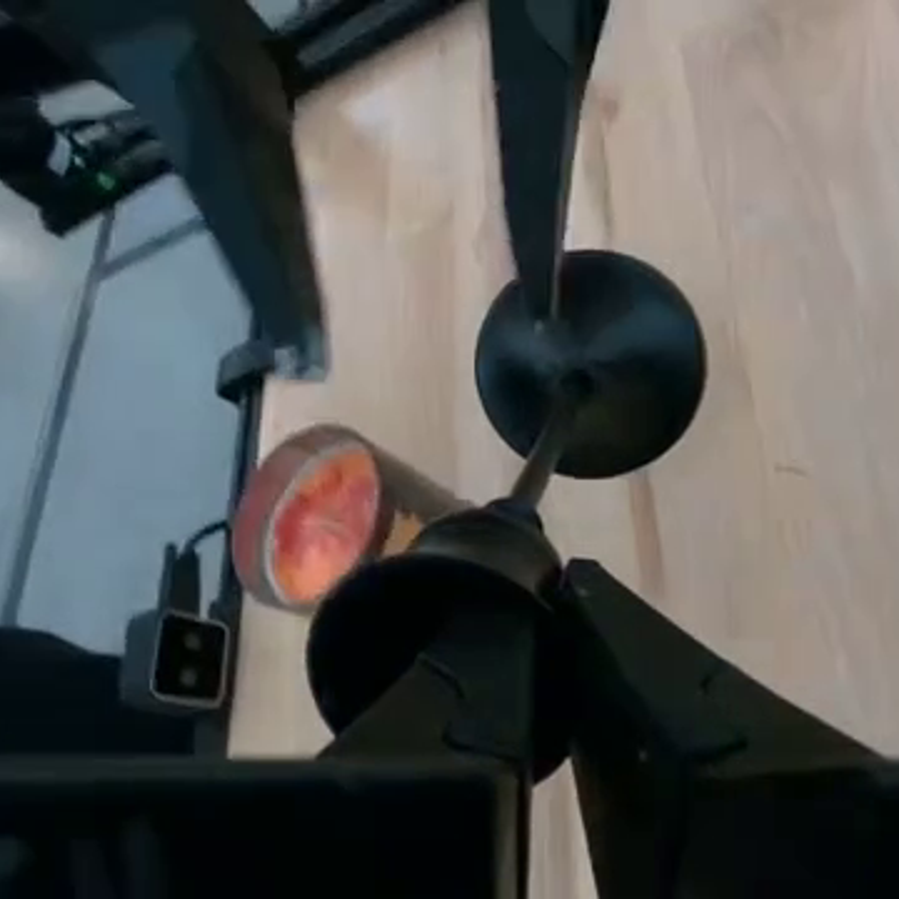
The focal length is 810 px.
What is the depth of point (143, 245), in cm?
241.1
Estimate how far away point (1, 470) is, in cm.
234.2
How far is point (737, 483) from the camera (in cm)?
32.2
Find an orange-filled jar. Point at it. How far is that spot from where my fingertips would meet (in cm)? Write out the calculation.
Where the fingertips would meet: pixel (537, 593), depth ~ 10.9 cm
Orange-filled jar: pixel (340, 503), depth ~ 31.3 cm
Forward = object depth - fingertip depth = 31.3 - 10.9 = 20.4 cm
Right of the fingertips ~ -5.6 cm
Down from the fingertips ~ 0.0 cm
Distance = sqrt(forward**2 + right**2 + down**2) = sqrt(20.4**2 + (-5.6)**2 + 0.0**2) = 21.2 cm
